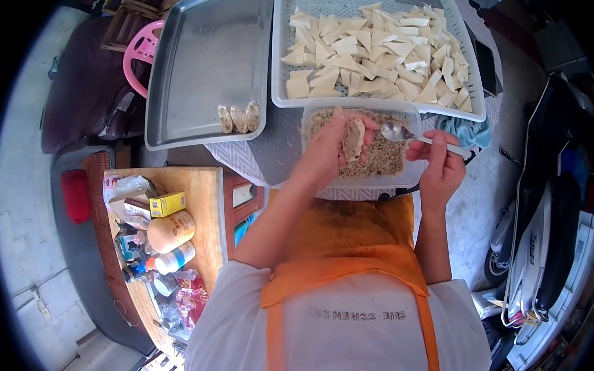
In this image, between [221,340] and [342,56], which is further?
[342,56]

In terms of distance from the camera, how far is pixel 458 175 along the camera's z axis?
20.4cm

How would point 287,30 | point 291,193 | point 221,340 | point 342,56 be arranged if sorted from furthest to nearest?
point 287,30 > point 342,56 > point 291,193 > point 221,340

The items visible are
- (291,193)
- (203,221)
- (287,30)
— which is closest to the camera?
(291,193)

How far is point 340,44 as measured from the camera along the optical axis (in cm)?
30.8

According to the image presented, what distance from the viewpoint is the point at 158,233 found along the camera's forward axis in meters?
0.47

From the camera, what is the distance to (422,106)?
317mm

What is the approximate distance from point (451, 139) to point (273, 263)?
0.33 m

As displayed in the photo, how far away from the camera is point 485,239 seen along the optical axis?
899mm

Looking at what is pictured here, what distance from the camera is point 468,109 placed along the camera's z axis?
1.041 feet

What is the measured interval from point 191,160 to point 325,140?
3.823 ft

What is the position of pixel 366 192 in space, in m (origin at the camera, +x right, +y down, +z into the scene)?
(0.142, 0.013, 0.403)

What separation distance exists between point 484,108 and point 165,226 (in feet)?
2.82

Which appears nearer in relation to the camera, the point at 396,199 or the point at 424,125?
the point at 424,125

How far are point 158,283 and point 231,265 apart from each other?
536 mm

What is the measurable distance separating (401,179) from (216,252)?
0.59 m

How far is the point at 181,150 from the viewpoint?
121.8cm

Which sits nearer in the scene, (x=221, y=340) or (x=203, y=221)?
(x=221, y=340)

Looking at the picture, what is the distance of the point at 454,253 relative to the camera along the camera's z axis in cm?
98.8

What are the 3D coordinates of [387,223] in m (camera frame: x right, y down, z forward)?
(0.196, 0.081, 0.403)

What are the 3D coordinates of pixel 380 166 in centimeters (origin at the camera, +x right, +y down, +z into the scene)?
(16.0, -3.9, 36.9)

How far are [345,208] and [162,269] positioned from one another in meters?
0.56

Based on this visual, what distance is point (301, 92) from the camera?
36.0 centimetres
